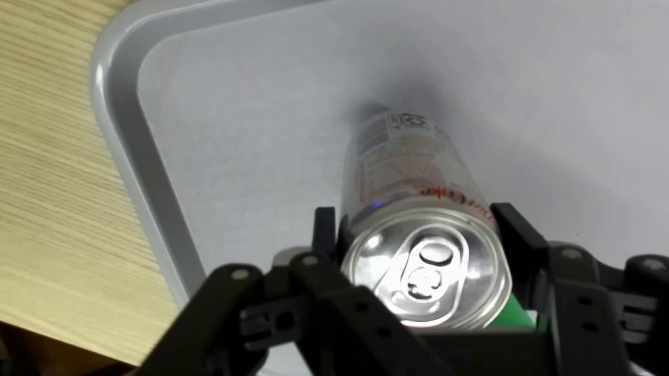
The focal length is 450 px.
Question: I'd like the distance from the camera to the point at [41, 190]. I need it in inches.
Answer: 11.4 in

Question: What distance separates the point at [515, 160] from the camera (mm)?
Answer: 261 mm

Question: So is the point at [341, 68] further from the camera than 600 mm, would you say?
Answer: No

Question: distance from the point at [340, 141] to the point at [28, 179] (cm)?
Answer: 20.4 cm

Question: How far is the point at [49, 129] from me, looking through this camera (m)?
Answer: 0.272 m

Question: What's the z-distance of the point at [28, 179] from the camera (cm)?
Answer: 28.7 cm

